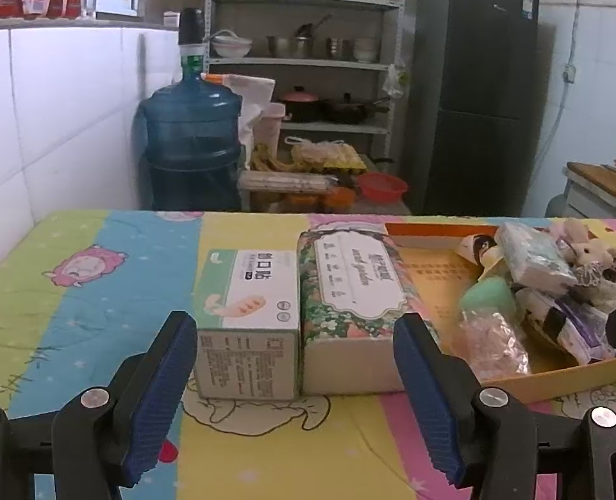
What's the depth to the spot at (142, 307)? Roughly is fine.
322 millimeters
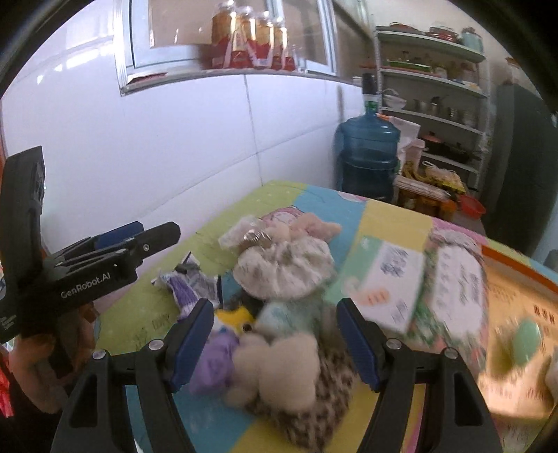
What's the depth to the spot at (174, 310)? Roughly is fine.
229 millimeters
